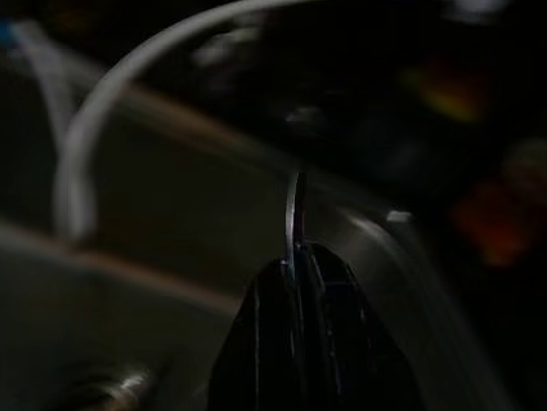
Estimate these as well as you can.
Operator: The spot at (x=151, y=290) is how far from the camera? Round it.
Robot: 57cm
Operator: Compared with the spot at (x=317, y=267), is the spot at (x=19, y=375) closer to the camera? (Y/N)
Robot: N
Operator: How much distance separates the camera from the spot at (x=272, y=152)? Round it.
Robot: 53cm
